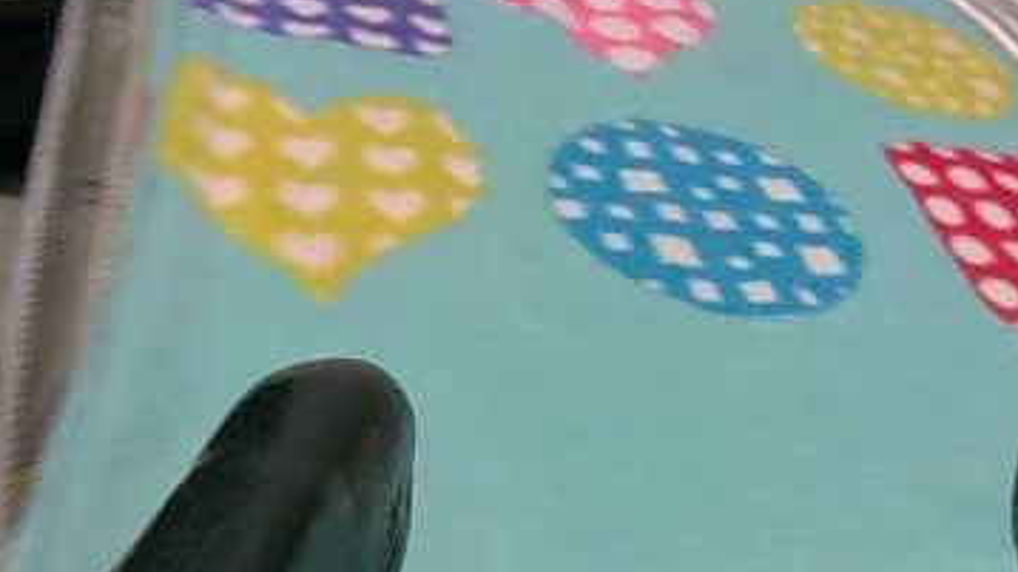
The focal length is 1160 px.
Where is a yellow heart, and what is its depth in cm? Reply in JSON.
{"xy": [334, 186], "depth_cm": 41.2}
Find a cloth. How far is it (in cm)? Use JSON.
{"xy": [561, 115], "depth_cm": 50.2}
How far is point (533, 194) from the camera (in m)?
0.445
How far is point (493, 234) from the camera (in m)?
0.417
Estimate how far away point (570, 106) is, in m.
0.508
